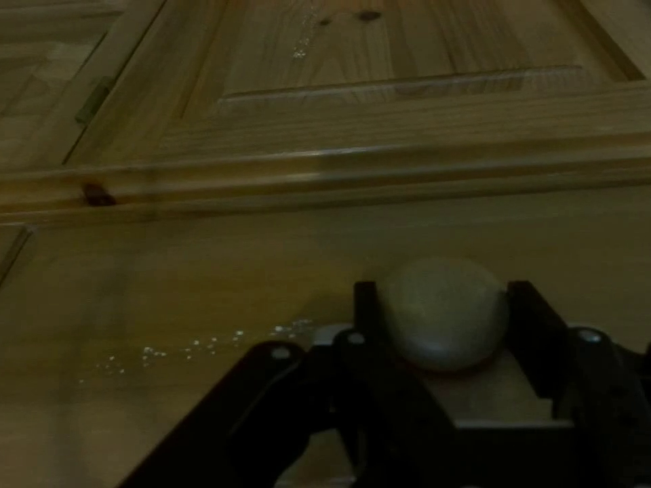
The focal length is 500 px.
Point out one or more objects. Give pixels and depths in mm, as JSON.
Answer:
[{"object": "round wooden knob", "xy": [445, 322], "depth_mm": 157}, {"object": "cabinet door", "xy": [434, 41], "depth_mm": 339}, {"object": "drawer", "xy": [190, 272], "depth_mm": 213}]

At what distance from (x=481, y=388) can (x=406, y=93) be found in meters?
0.193

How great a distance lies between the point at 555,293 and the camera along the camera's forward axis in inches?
7.23

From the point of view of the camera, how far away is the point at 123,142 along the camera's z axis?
287 mm

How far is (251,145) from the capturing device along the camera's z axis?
10.77 inches

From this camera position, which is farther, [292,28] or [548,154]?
[292,28]

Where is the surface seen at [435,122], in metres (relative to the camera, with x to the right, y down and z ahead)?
(0.060, -0.067, 0.271)

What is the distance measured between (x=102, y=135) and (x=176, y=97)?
0.053m

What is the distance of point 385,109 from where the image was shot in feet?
0.937

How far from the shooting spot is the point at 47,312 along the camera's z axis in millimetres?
207

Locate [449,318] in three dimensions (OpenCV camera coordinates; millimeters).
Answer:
(40, 24, 158)

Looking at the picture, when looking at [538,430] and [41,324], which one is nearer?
[538,430]

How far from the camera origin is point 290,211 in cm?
23.4

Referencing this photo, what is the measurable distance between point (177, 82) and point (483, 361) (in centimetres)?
26.8

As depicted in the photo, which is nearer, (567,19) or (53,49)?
(567,19)

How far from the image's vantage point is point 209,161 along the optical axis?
0.245 metres

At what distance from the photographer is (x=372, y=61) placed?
329mm

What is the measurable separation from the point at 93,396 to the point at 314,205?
118 millimetres
